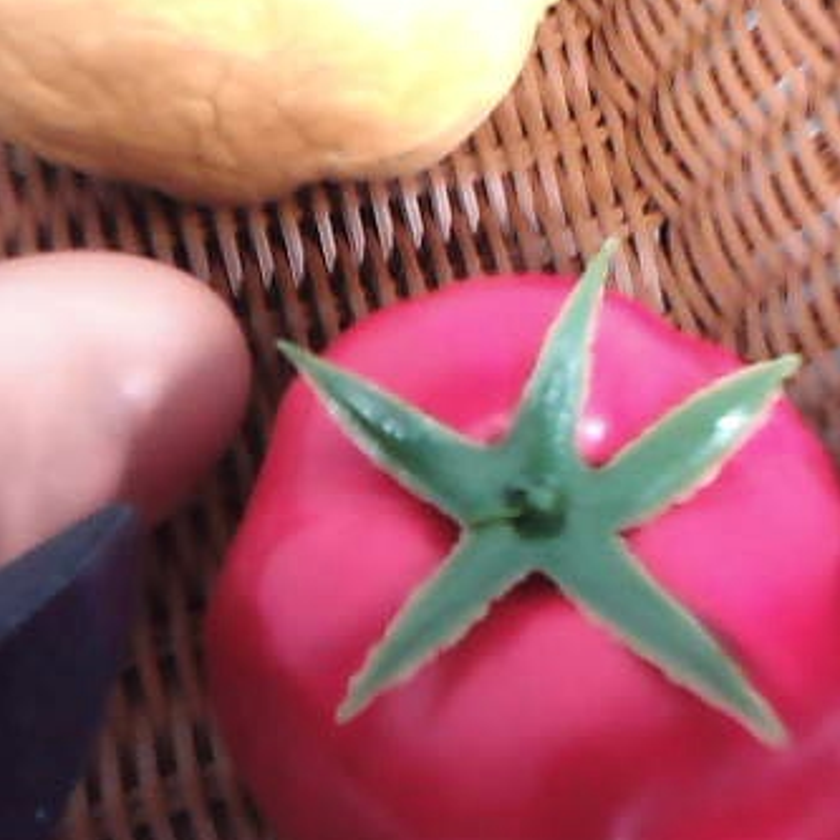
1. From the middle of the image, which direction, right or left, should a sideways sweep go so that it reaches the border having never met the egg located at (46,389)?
right
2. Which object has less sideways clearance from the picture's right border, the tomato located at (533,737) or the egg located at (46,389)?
the tomato
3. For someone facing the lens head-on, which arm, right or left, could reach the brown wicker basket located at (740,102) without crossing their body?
left
